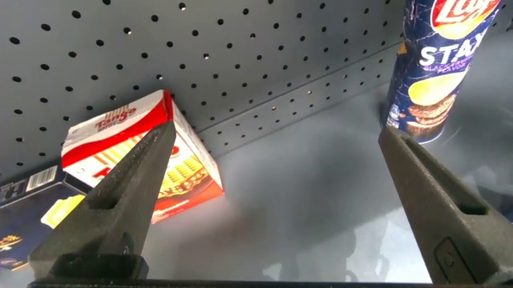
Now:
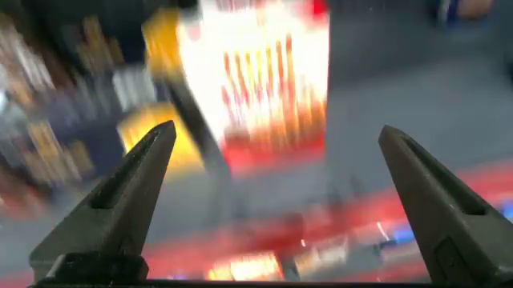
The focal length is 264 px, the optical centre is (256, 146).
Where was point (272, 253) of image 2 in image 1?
out of view
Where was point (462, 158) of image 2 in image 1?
out of view
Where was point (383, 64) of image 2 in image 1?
[331, 200]
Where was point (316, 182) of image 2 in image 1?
out of view
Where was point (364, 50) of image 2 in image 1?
[308, 178]
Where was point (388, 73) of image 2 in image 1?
[337, 215]
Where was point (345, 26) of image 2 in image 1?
[285, 140]
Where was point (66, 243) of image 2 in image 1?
on the gripper
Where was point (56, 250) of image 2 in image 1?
on the gripper
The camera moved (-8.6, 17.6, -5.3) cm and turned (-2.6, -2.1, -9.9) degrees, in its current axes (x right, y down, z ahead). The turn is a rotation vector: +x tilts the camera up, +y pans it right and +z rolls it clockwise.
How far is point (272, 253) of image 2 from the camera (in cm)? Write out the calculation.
Same point in image 1: out of view, so can't triangulate
Depth by eye ≈ 23.0 cm
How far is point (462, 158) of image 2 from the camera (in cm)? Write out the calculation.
Same point in image 1: out of view, so can't triangulate
Depth by eye ≈ 25.5 cm
